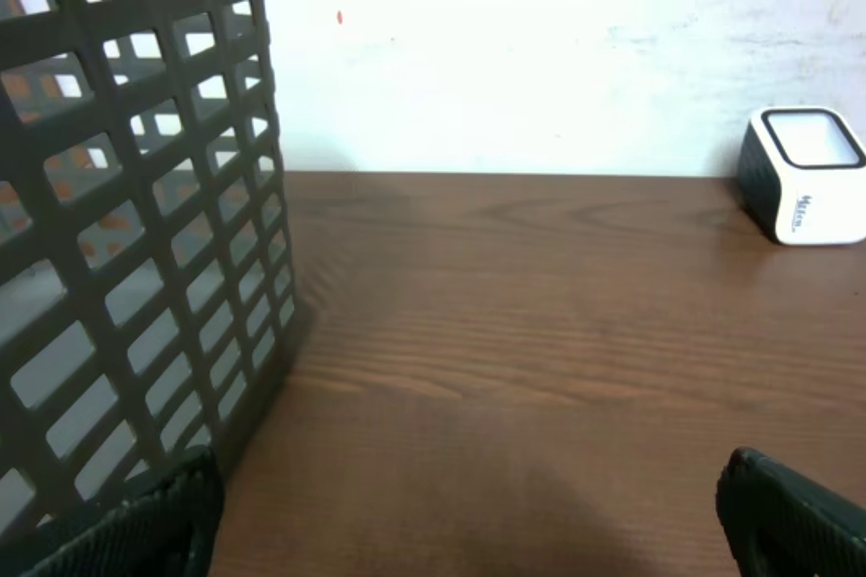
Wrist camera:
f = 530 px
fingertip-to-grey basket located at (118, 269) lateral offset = Left: 4.2 inches.
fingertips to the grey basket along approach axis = 3.0 inches.
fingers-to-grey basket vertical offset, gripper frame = Up: 0.3 inches.
